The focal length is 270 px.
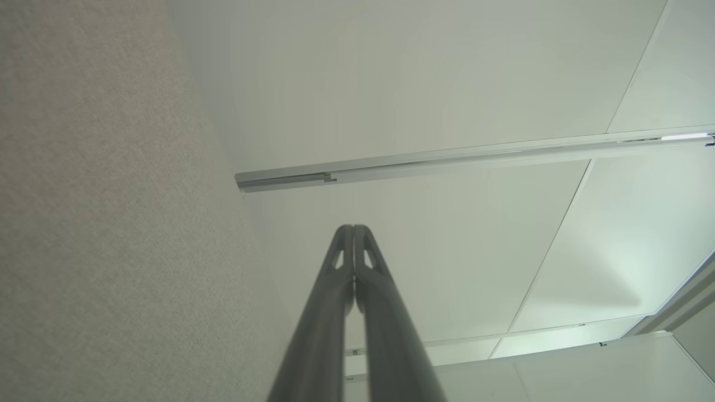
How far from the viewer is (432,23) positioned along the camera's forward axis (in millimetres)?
532

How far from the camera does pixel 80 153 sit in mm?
153

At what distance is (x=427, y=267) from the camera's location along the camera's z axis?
3.253ft

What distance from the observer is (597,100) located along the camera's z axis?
26.10 inches

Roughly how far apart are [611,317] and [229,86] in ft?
6.10

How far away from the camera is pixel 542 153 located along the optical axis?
2.404 ft

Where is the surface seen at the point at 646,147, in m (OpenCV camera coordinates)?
(0.814, -0.201, 0.732)

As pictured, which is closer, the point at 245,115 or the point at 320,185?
the point at 245,115

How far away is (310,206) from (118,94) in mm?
623

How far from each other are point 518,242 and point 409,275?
0.40 m

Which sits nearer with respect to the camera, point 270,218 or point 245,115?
point 245,115

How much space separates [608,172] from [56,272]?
1.12 m

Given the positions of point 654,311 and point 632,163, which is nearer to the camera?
point 632,163

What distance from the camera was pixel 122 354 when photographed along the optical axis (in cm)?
16.7

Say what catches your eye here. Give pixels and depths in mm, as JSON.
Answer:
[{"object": "metal rail", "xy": [458, 159], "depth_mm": 745}, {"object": "pale wall", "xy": [419, 84], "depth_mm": 607}]

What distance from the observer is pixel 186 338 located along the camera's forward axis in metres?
0.23

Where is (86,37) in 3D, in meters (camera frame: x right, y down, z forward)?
(-0.177, -0.118, 0.162)

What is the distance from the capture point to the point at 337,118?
25.11 inches
